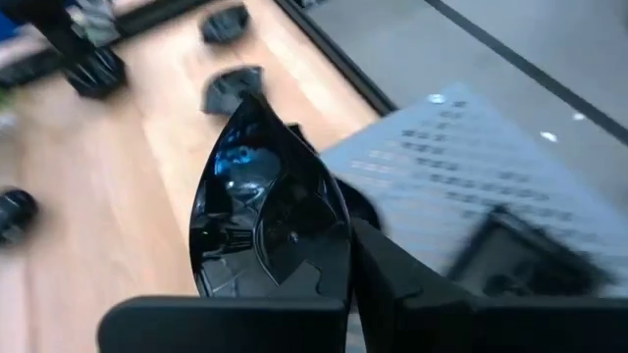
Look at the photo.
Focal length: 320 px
**Question:** Distance of the leaf-shaped plate at pixel (265,212) from the lens? [cm]
**Answer:** about 11.9 centimeters

**Question:** Find the real distance, not the image one, between point (82,59) and point (578,25). [cm]
**Answer:** about 210.0 centimeters

**Question:** Please estimate how far point (547,263) lies from the leaf-shaped plate at pixel (265,212). [cm]
**Answer:** about 15.0 centimeters

**Question:** Which sits in front relative to the camera, point (235,103) or point (82,59)?
**Answer:** point (235,103)

**Question:** At what distance from the camera does point (547,263) appear? [cm]
**Answer:** about 16.4 centimeters

**Question:** Quick one: depth of point (578,25)? [cm]
**Answer:** about 159.0 centimeters

